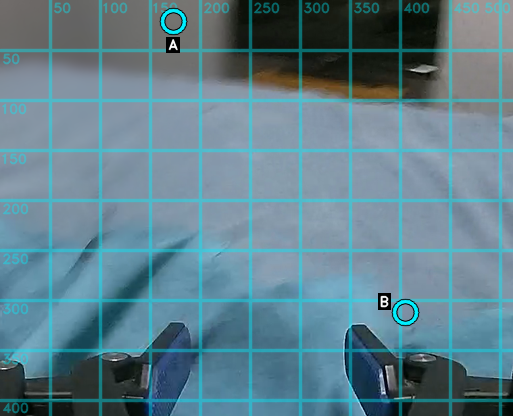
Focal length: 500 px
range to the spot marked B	0.31 m
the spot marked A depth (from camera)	2.14 m
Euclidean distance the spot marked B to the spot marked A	2.10 m
